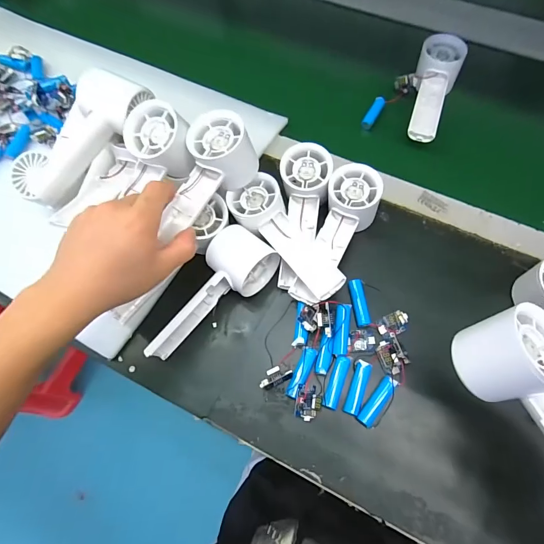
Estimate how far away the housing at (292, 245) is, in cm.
36.8
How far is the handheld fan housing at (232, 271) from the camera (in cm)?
36.2
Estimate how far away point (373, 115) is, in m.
0.469
